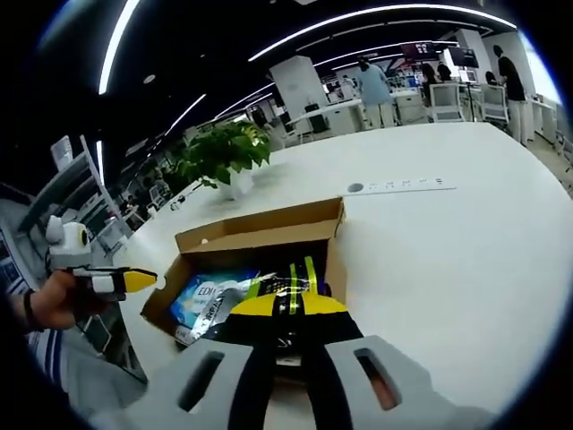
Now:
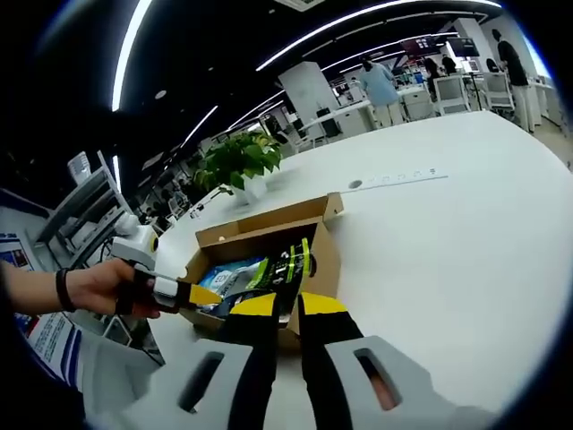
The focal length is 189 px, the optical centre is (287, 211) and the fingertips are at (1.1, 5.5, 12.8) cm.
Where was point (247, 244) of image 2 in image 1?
[235, 253]
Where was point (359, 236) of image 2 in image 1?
[364, 246]
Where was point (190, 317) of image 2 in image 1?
[171, 332]
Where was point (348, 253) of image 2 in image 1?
[354, 264]
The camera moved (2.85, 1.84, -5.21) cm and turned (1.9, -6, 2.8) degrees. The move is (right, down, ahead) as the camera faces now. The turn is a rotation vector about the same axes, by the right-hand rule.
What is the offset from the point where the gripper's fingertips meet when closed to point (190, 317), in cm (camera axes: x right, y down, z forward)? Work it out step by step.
Same point in image 1: (171, 332)
Lens distortion: too large to triangulate
Estimated depth ≈ 26.6 cm
Right of the camera ≈ -17.4 cm
Down from the camera ≈ 18.9 cm
From the fingertips = (right, down, depth) - fingertips = (-17.4, 18.9, 26.6) - (1.1, 5.5, 12.8) = (-18.5, 13.4, 13.8) cm
Is that point where the fingertips would close? no
